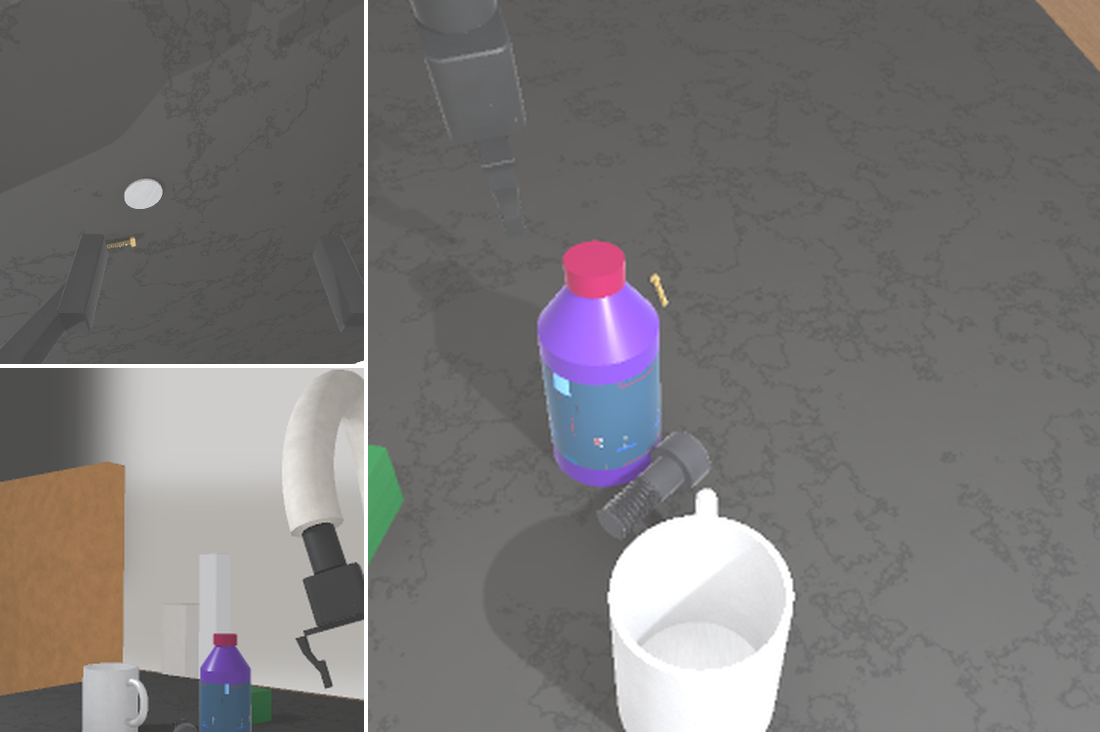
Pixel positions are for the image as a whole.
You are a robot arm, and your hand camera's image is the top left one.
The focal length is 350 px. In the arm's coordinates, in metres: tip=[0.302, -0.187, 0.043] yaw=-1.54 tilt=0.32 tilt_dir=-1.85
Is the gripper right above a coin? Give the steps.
Coin: pixel (142, 193)
Going straight down, the gripper lands at: (154, 119)
Offset right in the picture ≈ -0.011 m
Offset up in the picture ≈ -0.053 m
Picture right, in the arm's axes = (cos(yaw), sin(yaw)) = (cos(-1.54), sin(-1.54)) = (0.031, -1.000)
Picture up, in the arm's axes = (-sin(yaw), cos(yaw)) = (1.000, 0.031)
Move = offset right · picture right + offset up · picture up = -0.011 · (0.031, -1.000) + (-0.053) · (1.000, 0.031) = (-0.053, 0.009) m
Target = tip + move = (0.302, -0.187) + (-0.053, 0.009) = (0.249, -0.178) m
Length of the move = √((-0.053)² + 0.009²) = 0.054 m
Lined up (within 0.02 m)? 0.054 ≥ 0.02, so no
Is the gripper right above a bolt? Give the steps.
Bolt: pixel (122, 243)
Going straight down, the gripper lands at: (154, 119)
Offset right in the picture ≈ -0.030 m
Offset up in the picture ≈ -0.096 m
Picture right, in the arm's axes = (cos(yaw), sin(yaw)) = (cos(-1.54), sin(-1.54)) = (0.031, -1.000)
Picture up, in the arm's axes = (-sin(yaw), cos(yaw)) = (1.000, 0.031)
Move = offset right · picture right + offset up · picture up = -0.030 · (0.031, -1.000) + (-0.096) · (1.000, 0.031) = (-0.097, 0.027) m
Target = tip + move = (0.302, -0.187) + (-0.097, 0.027) = (0.205, -0.160) m
Length of the move = √((-0.097)² + 0.027²) = 0.101 m
Lined up (within 0.02 m)? 0.101 ≥ 0.02, so no
